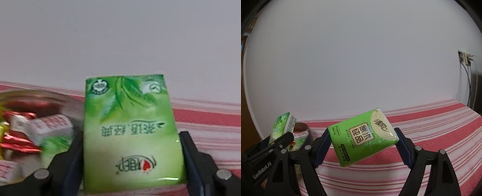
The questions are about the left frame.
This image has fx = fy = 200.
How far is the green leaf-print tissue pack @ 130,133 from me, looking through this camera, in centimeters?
about 10.2 centimeters
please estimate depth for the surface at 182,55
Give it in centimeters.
about 44.7 centimeters
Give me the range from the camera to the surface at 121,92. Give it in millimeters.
about 115 millimeters
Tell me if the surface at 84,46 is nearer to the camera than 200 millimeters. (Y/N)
N
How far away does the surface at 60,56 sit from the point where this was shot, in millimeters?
about 468 millimeters
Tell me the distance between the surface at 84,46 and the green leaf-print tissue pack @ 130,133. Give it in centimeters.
about 38.7 centimeters
